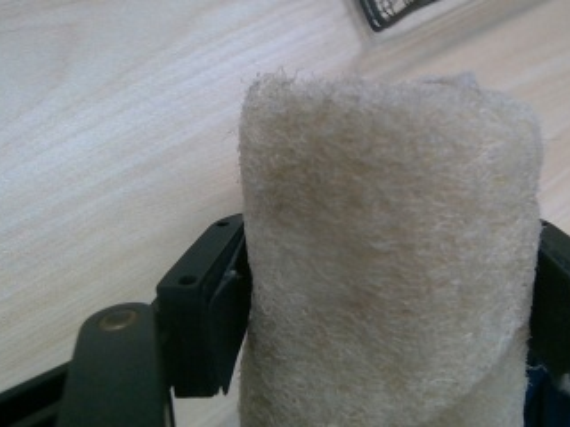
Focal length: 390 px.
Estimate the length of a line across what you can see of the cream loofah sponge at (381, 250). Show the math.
True size ~ 5.5 cm
Endpoints: (248, 250), (535, 250)
Size in pixels = 535 - 248 = 287 px
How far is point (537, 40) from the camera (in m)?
0.226
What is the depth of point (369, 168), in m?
0.063
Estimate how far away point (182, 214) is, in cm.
17.1
